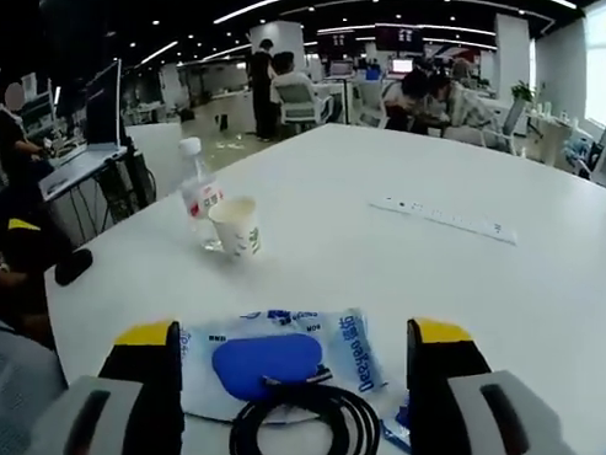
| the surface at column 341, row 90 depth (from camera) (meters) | 3.33 |
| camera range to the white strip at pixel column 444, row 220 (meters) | 0.42 |
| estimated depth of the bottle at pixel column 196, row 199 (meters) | 0.35 |
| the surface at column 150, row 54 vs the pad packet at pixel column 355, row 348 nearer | pad packet at pixel column 355, row 348 |
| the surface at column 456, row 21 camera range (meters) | 3.53 |
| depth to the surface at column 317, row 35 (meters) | 2.96 |
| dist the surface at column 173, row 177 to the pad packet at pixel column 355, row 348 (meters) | 2.13 |
